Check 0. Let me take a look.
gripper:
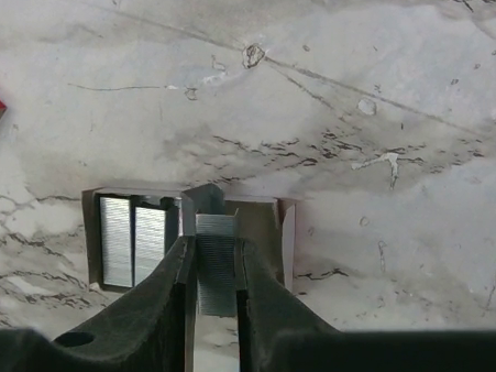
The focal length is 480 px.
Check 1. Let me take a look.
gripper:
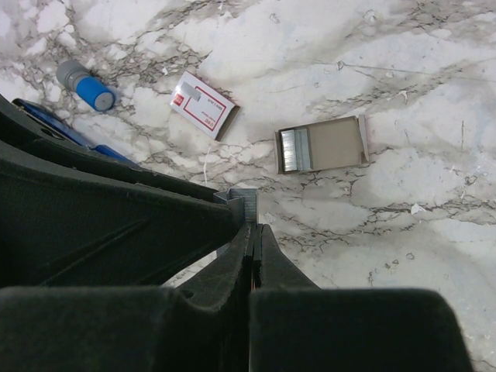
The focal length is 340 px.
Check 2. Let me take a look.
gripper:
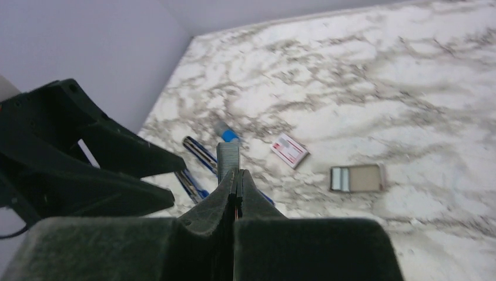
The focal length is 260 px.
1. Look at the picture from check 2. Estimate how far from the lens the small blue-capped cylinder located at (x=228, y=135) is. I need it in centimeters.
53.0 cm
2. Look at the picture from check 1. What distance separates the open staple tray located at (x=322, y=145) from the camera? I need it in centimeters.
28.3 cm
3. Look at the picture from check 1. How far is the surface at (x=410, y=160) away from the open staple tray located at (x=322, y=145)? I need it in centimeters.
7.1 cm
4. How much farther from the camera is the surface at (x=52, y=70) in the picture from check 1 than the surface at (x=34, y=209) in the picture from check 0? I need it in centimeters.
24.9 cm
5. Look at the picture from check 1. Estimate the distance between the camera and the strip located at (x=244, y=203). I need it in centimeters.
14.2 cm
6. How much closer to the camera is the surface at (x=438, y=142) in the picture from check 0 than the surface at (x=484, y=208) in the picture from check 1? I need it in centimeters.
7.5 cm
